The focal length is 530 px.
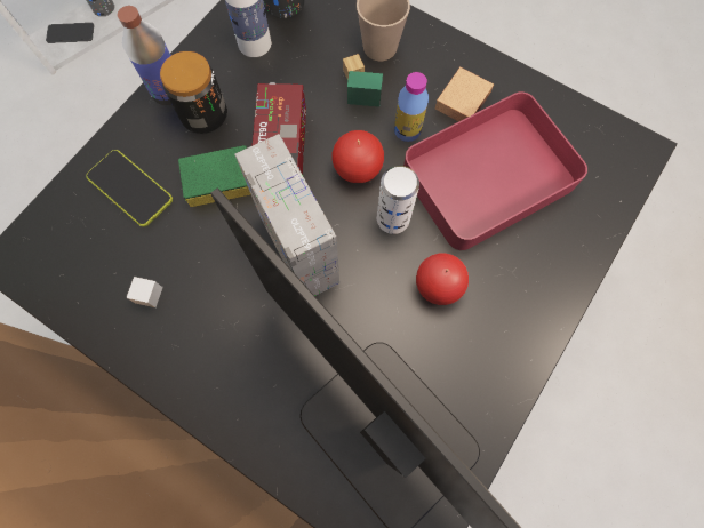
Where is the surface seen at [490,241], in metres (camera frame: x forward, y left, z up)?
(0.840, -0.221, 0.035)

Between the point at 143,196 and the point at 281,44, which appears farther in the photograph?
the point at 281,44

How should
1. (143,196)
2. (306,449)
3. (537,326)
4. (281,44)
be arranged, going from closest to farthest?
1. (306,449)
2. (537,326)
3. (143,196)
4. (281,44)

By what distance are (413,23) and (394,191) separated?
0.431 metres

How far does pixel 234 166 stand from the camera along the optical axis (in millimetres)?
841

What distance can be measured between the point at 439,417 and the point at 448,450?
388 mm

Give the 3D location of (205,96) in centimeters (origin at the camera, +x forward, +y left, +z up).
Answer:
(81.6, 22.7, 25.9)

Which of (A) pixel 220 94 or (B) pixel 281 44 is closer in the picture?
(A) pixel 220 94

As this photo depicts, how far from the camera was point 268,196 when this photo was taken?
64.2cm

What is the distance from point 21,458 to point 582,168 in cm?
83.3

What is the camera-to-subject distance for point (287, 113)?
834 mm

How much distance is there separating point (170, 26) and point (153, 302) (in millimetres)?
1317

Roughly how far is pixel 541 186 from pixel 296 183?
43.8 centimetres

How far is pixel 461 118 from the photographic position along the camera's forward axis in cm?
89.7

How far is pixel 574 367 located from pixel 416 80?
96.8 centimetres

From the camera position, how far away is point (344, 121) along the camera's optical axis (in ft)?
2.982

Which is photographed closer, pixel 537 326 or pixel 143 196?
pixel 537 326

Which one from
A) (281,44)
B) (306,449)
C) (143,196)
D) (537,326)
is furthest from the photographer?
(281,44)

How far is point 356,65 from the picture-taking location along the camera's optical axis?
2.985 feet

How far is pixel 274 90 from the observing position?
84.7cm

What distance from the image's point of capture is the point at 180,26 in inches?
69.10

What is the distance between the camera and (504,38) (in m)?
1.742

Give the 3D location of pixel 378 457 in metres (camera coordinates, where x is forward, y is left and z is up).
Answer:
(0.729, -0.037, -0.268)
